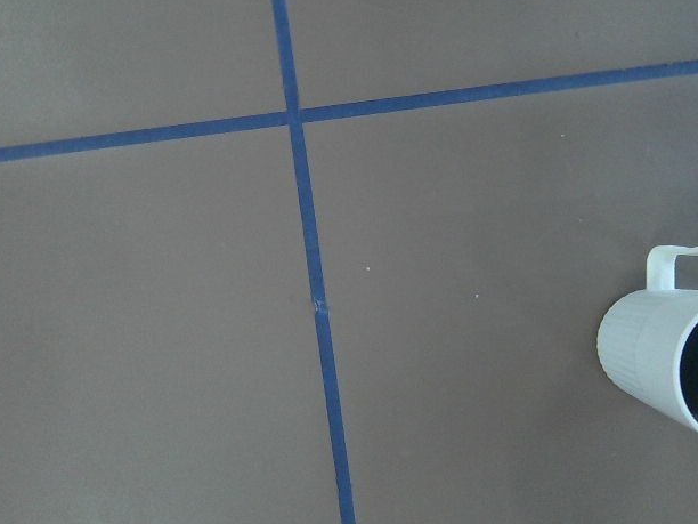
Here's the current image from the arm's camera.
Estimate the camera's range to point [571, 449]. Use a full sentence.
Answer: Point [571, 449] appears at a camera distance of 37.0cm.
Estimate the camera's range to point [285, 30]. Use a full sentence.
Answer: Point [285, 30] sits 37.4cm from the camera.
Please estimate how far point [595, 234] lies from point [364, 111]. Use a full sentence.
Answer: The real-world distance between point [595, 234] and point [364, 111] is approximately 18.4cm.
Guess how far point [199, 488] is from the lens. Use a full sentence.
Answer: Point [199, 488] is at a depth of 37.2cm.
What is the depth value of point [364, 111]? Use a full sentence.
Answer: The range from the camera to point [364, 111] is 37.3cm.
